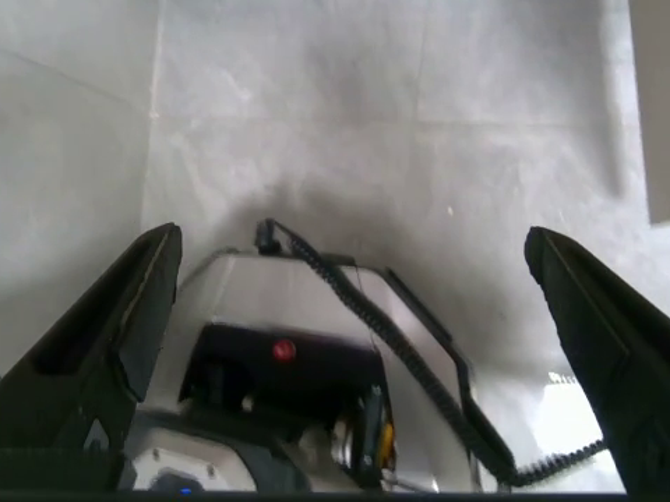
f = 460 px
Query: Depth order question: does the spot at (338,366) come after the spot at (455,267) going away from the camera? Reply YES or NO.
Result: NO
Query: how far apart the spot at (383,342) and the spot at (338,366)
Tell me briefly.
Result: Approximately 69 millimeters.
Query: When you look at this picture and think about how far things are from the camera, which would you say is nearer, the spot at (383,342) or the spot at (215,399)? Tell me briefly.
Result: the spot at (383,342)
